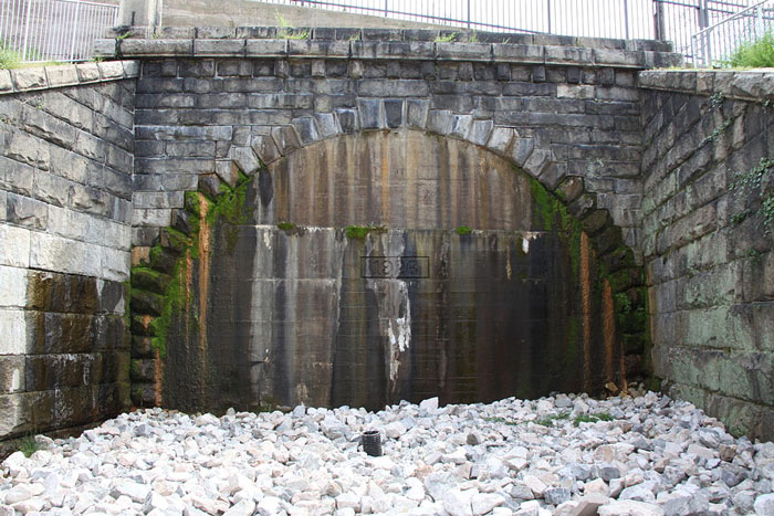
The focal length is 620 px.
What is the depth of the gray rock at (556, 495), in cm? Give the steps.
Edge pixels: (544, 500), (571, 492)
Physical size ≈ 19.1 cm
Size in pixels = √((571 − 544)² + (500 − 492)²) = 28 px
Distance = focal length × physical size ÷ size in pixels = 620 × 19.1 ÷ 28 = 422.9 cm
